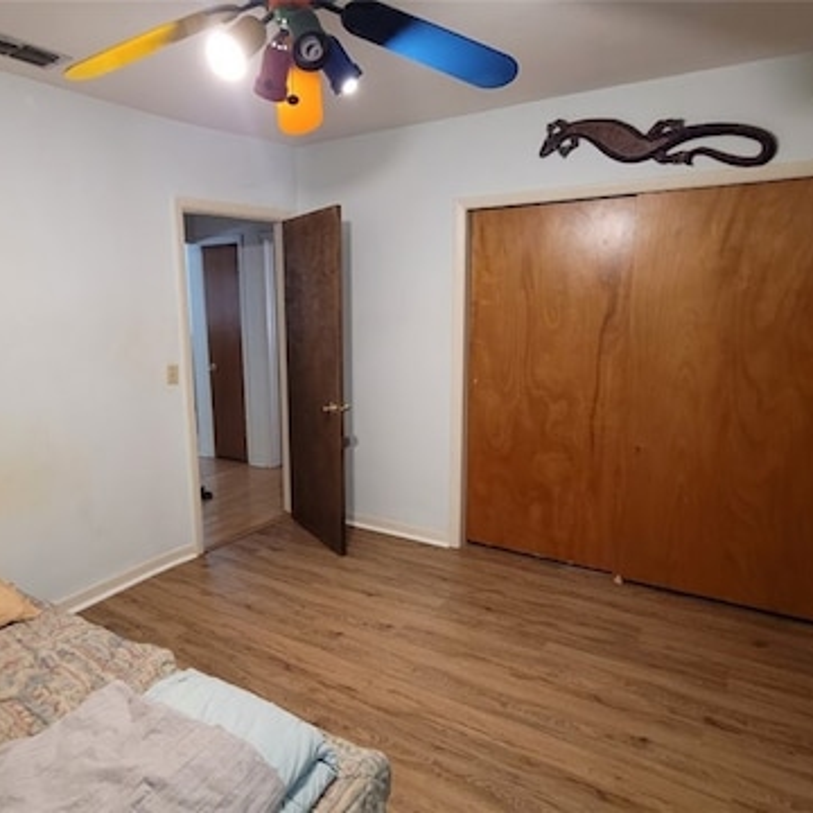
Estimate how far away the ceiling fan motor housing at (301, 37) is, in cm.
135.4
